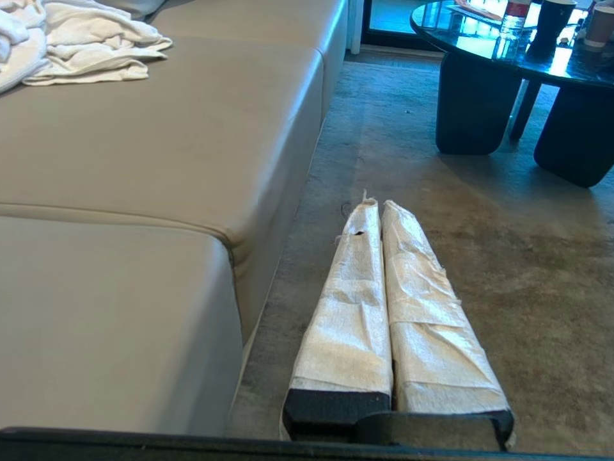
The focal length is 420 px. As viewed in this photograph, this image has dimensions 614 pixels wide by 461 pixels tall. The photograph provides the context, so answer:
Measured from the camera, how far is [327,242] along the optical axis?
3.712 ft

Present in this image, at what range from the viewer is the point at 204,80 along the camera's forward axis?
0.844 m

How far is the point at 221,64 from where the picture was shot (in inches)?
36.53

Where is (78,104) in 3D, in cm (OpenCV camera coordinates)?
(-39.2, -21.7, 74.5)

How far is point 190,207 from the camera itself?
0.542m

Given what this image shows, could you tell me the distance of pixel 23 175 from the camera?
58.7 cm

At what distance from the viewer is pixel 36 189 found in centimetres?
56.4

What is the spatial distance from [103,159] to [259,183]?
228 mm

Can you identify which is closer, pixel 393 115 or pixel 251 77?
pixel 251 77

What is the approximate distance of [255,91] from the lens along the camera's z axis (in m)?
0.825

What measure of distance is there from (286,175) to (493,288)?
0.641 meters

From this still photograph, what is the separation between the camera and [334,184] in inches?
53.34

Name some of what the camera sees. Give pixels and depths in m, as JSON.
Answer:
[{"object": "sofa", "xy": [122, 166], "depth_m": 0.606}]

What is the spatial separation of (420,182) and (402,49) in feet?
4.807

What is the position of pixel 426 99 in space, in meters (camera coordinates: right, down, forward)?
(0.563, -0.614, 1.912)

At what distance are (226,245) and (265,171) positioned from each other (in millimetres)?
150

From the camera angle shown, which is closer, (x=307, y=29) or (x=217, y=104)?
(x=217, y=104)

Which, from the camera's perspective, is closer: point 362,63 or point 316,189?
point 316,189
